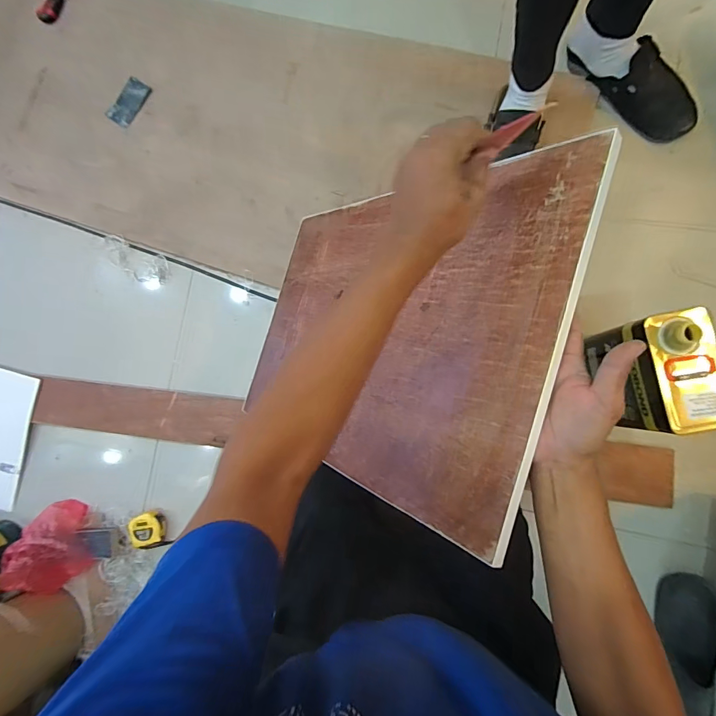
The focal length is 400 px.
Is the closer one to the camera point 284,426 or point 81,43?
point 284,426

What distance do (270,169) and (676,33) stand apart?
0.872m

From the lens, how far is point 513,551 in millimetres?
496

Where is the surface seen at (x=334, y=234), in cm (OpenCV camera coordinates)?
(-4.4, -23.0, 74.9)

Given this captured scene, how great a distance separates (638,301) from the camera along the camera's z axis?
2.544 feet

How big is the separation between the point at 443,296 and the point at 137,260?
802 millimetres

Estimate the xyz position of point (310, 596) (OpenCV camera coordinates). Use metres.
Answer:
(-0.064, 0.322, 0.530)

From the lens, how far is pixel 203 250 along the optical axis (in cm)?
90.9

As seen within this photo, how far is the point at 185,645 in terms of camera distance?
8.48 inches

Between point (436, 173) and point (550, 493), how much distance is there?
311 millimetres

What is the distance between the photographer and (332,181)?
0.886 metres

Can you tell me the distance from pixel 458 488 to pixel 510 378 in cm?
12.5

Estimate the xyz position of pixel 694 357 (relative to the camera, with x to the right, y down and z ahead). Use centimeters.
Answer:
(45.2, -0.1, 52.8)

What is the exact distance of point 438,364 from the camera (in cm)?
47.5

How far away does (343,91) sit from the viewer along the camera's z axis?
0.889 meters

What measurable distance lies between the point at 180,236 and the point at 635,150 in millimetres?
981

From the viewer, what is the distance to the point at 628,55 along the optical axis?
0.747 m

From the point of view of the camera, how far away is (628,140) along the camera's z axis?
2.618 feet

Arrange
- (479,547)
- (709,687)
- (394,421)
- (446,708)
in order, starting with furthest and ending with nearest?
(709,687) → (394,421) → (479,547) → (446,708)

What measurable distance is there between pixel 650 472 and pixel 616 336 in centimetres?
29.2

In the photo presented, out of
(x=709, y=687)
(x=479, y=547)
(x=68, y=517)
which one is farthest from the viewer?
(x=68, y=517)

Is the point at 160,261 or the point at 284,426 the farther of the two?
the point at 160,261

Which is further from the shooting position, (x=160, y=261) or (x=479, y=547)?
(x=160, y=261)
